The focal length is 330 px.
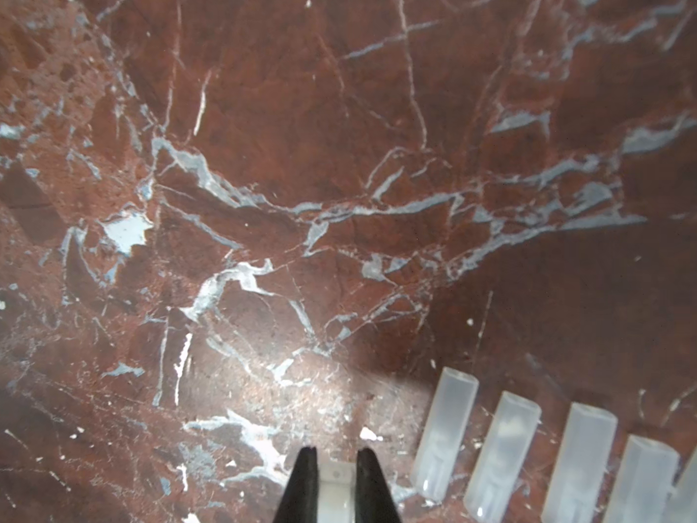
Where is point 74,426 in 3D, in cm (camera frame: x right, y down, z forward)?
(-12.8, 7.2, 14.6)

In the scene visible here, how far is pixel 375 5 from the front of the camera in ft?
0.338

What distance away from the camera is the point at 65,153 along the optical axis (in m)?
0.125

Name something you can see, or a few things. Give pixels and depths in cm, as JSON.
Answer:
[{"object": "marble table", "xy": [332, 180], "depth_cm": 11.3}]

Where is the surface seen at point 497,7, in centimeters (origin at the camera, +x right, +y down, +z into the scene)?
(4.2, -6.7, 9.9)

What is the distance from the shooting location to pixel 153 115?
0.387 feet

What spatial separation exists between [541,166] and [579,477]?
0.303ft

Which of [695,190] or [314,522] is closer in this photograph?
[314,522]

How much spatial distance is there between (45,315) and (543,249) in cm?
19.9

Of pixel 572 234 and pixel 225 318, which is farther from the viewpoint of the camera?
pixel 225 318

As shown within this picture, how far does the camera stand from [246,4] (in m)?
0.108

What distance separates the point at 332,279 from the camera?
11.8 cm

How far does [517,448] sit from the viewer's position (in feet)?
0.361

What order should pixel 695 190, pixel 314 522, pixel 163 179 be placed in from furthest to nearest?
pixel 163 179 > pixel 695 190 > pixel 314 522

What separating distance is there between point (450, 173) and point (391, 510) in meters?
0.087

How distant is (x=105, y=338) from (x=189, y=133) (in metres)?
0.089

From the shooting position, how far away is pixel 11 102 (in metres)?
0.125

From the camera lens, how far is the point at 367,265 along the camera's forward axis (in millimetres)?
115
